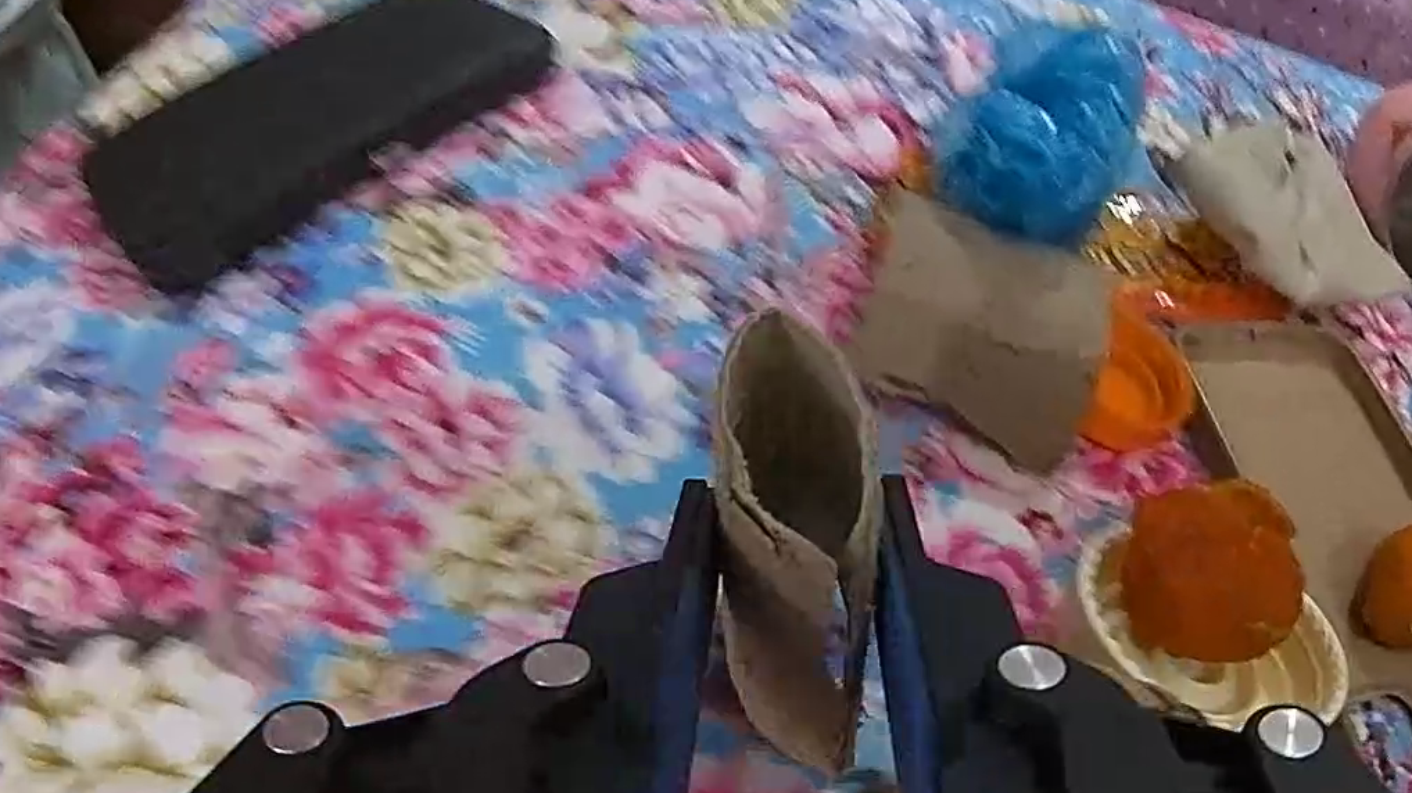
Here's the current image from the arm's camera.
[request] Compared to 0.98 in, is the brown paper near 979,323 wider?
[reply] Yep.
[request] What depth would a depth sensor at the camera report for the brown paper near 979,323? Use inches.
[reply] In camera coordinates, the brown paper near 979,323 has a depth of 7.0 in.
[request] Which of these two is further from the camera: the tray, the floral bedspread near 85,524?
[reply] For the tray versus the floral bedspread near 85,524, the deeper object is the tray.
